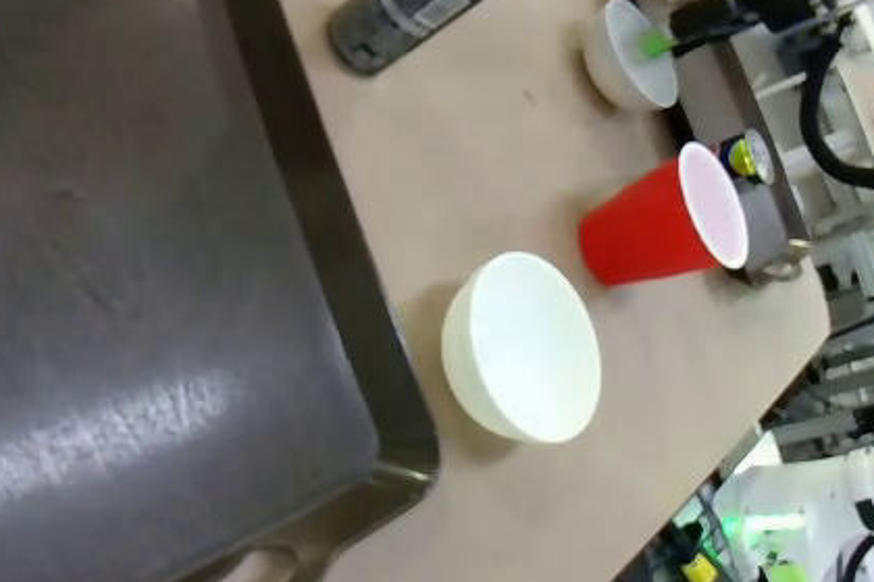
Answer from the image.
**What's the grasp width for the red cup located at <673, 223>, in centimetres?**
I'd say 7.7 cm.

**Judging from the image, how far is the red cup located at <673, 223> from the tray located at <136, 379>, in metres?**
About 0.368 m, straight-line.

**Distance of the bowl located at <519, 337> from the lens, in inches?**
Estimated at 17.1 in.

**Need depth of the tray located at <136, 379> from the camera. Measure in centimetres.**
Roughly 29.0 cm from the viewpoint.

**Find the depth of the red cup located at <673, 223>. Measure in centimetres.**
Estimated at 52.4 cm.

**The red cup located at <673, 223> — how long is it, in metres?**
0.128 m end to end.

